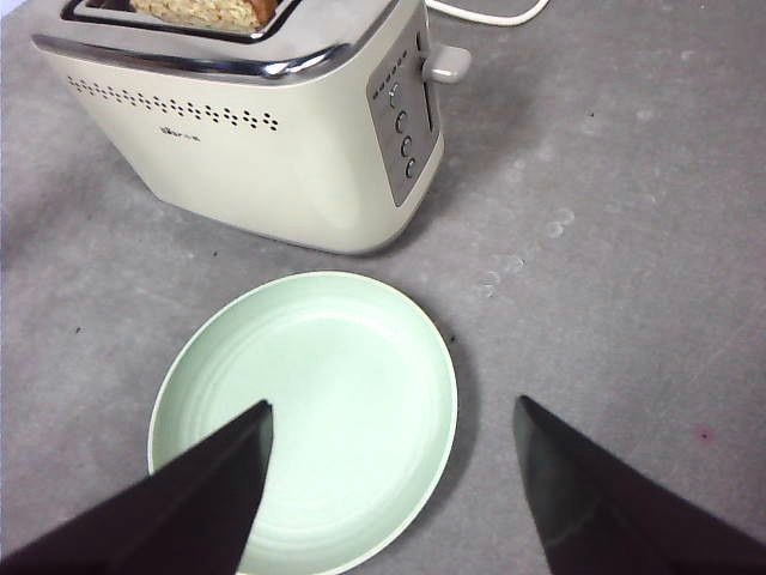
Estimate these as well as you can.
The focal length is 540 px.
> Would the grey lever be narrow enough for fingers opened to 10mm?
no
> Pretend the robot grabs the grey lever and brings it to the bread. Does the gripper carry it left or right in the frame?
left
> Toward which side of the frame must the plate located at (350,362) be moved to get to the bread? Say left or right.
left
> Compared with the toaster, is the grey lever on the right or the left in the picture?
right
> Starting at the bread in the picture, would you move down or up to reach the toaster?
down
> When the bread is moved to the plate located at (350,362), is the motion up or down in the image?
down
